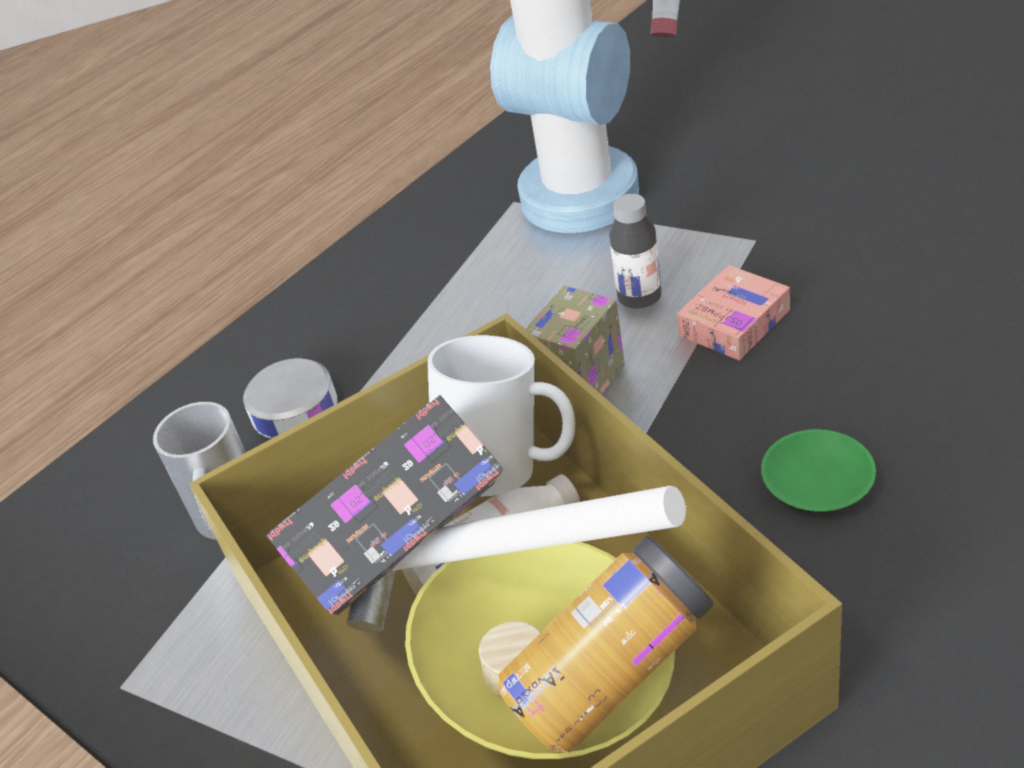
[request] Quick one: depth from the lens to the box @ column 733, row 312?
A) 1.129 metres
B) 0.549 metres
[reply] A
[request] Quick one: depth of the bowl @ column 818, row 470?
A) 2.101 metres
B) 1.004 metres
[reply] B
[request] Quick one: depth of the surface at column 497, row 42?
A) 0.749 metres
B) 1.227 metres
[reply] B
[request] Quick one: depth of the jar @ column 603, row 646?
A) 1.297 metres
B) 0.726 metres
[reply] B
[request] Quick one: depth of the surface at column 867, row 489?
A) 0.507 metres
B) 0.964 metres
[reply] B
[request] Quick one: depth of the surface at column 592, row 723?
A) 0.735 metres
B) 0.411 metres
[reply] A
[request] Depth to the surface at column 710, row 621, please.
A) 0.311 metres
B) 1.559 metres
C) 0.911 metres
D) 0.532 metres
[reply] C
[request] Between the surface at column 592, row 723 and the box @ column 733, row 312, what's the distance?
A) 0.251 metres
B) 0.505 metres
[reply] B
